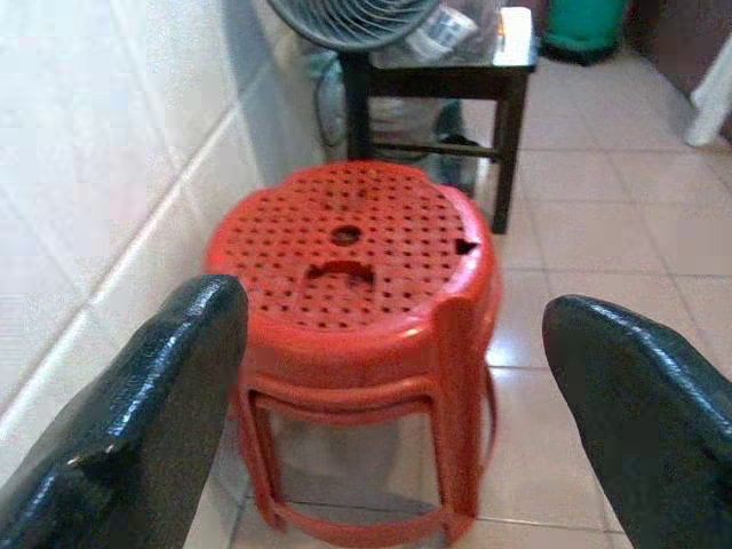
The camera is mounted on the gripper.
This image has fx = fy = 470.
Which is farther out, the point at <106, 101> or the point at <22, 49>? the point at <106, 101>
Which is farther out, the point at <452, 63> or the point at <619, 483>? the point at <452, 63>
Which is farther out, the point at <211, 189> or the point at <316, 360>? the point at <211, 189>
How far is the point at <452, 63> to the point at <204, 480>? 944mm
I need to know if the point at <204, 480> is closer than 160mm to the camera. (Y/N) Y
